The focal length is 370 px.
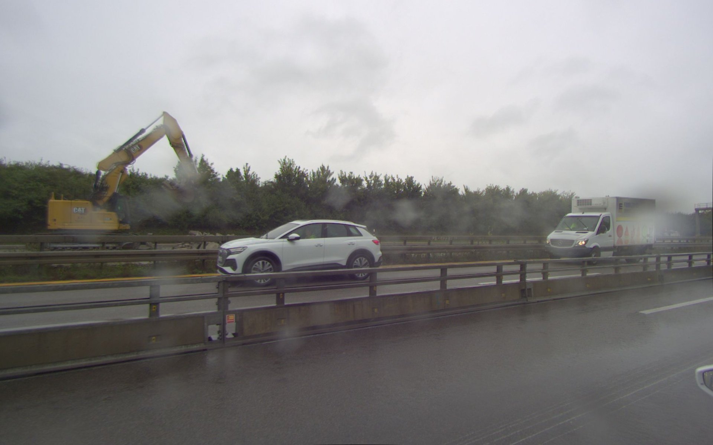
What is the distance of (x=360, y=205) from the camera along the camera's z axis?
1737 inches

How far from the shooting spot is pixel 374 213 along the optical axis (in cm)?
4437

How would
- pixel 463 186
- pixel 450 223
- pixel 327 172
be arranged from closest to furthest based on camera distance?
pixel 327 172 → pixel 450 223 → pixel 463 186

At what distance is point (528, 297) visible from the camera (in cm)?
790

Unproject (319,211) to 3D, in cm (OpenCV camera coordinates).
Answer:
(-444, -151, 4128)

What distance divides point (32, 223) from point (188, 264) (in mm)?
26277

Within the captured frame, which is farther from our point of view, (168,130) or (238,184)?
(238,184)

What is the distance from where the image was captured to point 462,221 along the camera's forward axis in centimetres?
5161

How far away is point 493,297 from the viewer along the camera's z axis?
7.13m

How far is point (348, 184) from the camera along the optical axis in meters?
43.0

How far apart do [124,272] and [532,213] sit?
201 ft

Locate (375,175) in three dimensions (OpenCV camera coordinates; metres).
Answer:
(2.02, -6.04, 45.72)

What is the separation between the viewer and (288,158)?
4192 centimetres

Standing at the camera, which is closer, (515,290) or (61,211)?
(515,290)

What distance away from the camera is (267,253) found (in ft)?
30.9

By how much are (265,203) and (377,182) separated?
48.7ft

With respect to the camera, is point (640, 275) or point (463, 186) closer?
point (640, 275)

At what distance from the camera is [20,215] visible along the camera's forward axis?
2826 cm

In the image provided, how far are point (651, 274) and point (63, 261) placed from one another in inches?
672

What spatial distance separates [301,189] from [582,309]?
34.3 metres

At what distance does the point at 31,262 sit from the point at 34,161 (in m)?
29.9

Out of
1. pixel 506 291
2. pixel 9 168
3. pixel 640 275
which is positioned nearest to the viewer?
pixel 506 291

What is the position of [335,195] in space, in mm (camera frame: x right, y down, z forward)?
(-2775, -3402, 43744)
